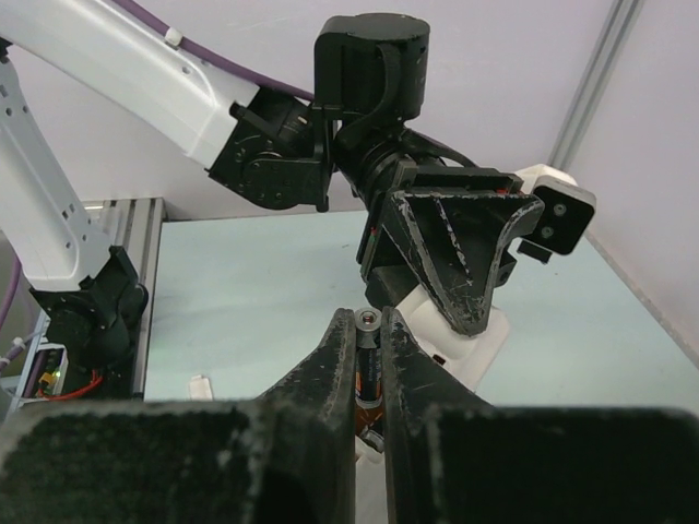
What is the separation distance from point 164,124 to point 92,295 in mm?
219

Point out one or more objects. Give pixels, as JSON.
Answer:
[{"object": "dark battery", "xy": [367, 366]}]

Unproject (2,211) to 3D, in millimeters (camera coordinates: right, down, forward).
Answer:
(-280, -41, 391)

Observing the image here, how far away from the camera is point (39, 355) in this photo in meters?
0.561

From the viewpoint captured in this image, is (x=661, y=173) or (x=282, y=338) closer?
(x=282, y=338)

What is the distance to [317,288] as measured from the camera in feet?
2.202

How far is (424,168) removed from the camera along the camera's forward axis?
0.828 feet

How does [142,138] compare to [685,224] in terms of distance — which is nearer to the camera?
[685,224]

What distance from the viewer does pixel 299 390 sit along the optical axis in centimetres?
8.3

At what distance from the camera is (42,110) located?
66.6 centimetres

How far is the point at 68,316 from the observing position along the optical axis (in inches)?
17.95

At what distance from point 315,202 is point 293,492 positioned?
1.008 feet

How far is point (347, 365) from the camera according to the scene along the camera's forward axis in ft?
0.316

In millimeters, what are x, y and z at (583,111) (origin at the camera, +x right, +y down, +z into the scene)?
(421, -270, 821)

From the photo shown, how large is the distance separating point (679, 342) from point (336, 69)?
25.49 inches

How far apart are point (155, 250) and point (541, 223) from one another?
574mm

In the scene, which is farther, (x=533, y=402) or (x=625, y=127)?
(x=625, y=127)

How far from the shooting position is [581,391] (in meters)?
0.573
